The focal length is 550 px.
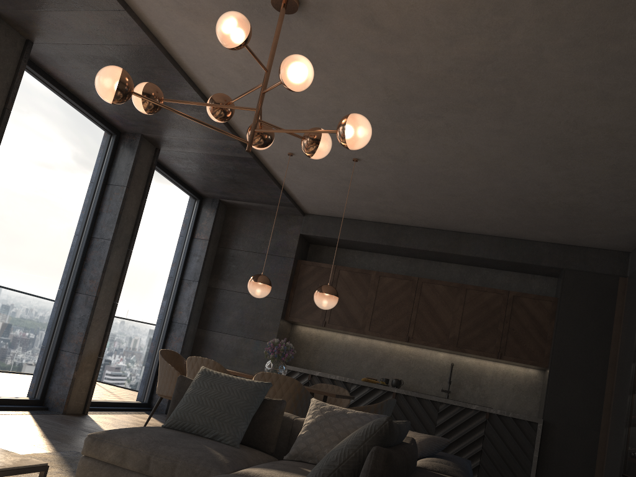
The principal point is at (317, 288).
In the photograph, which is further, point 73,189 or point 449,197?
point 449,197

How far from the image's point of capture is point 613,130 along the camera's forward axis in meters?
4.00

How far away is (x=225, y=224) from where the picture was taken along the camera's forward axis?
7.94 m

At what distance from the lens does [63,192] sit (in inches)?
211

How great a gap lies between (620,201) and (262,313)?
445 cm

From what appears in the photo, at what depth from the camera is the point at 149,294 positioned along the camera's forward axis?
6977 mm

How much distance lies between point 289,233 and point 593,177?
4002 mm

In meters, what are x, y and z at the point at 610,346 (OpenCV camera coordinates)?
(3.33, 0.65, 6.23)

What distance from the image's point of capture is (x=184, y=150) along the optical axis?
20.0 ft

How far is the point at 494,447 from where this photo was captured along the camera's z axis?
6.25m

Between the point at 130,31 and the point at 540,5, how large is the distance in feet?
9.09

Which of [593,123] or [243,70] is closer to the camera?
[593,123]

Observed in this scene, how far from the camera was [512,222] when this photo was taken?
20.6 feet

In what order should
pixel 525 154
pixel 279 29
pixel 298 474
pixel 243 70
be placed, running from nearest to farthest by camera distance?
pixel 298 474, pixel 279 29, pixel 243 70, pixel 525 154

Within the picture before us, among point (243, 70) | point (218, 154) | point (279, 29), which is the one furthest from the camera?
point (218, 154)

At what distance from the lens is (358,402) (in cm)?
681

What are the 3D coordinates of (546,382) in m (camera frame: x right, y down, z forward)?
(2.67, 1.10, 6.39)

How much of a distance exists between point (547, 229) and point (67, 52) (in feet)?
16.9

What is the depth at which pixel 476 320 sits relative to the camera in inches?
270

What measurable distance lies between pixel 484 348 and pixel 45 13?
5.60 m

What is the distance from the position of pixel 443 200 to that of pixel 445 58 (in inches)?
102

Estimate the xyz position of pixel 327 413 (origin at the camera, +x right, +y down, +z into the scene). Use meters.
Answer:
(0.06, 0.76, 3.35)

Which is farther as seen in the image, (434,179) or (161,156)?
(161,156)
